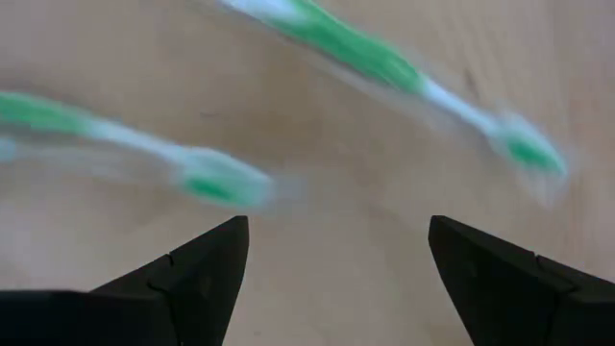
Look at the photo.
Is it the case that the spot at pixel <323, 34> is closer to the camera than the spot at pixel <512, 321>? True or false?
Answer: false
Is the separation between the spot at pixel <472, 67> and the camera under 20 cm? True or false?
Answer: true
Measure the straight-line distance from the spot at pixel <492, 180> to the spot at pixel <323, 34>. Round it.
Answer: ~10 cm
